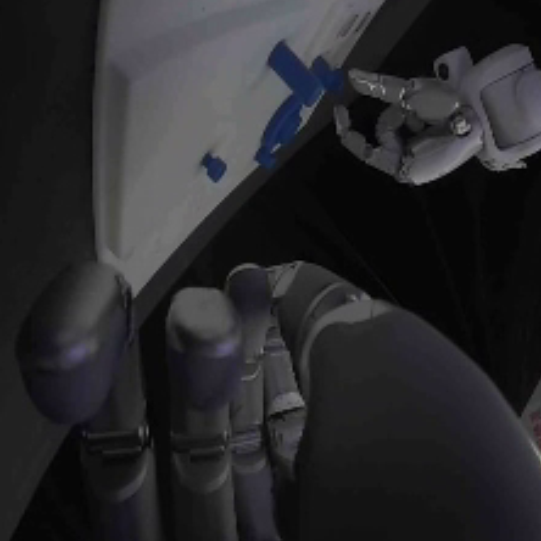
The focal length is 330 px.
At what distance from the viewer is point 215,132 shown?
0.22 metres

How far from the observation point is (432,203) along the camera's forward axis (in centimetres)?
85.1

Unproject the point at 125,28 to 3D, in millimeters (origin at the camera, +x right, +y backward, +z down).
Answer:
(-53, -104, -68)

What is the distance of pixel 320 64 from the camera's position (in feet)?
1.03

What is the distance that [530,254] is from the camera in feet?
2.91

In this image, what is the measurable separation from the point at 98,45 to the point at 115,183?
5.4 centimetres

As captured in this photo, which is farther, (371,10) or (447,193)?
(447,193)

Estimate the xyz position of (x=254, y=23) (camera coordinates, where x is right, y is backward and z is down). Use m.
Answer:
(-0.012, -0.155, -0.100)

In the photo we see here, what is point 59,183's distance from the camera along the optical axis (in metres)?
0.14

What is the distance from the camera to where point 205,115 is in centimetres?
18.4

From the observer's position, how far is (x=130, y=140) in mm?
131

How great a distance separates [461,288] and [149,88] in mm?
1006

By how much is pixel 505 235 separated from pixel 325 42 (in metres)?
0.89

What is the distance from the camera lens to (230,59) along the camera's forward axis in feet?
0.53

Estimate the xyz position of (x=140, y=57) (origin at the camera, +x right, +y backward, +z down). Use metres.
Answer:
(-0.050, -0.114, -0.064)

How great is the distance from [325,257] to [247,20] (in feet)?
2.45

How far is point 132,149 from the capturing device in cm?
13.7

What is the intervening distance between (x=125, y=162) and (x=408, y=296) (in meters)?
0.90

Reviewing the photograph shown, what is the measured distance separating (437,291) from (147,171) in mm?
929
